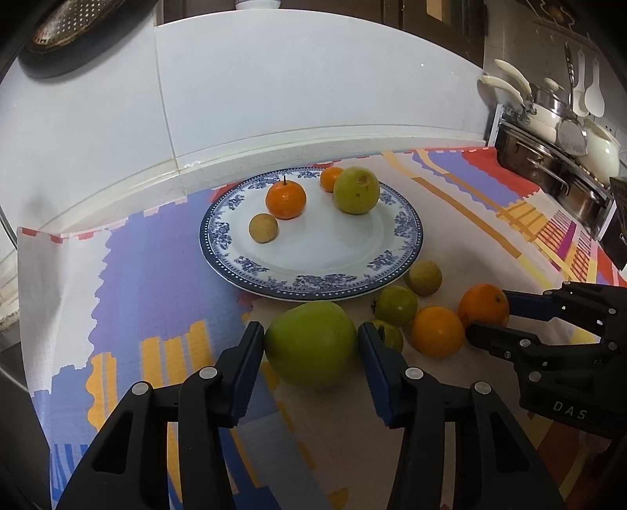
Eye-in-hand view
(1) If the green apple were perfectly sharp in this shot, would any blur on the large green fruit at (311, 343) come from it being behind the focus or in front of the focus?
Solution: In front of the focus.
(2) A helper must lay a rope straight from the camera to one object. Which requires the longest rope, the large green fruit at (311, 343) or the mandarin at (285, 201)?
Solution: The mandarin.
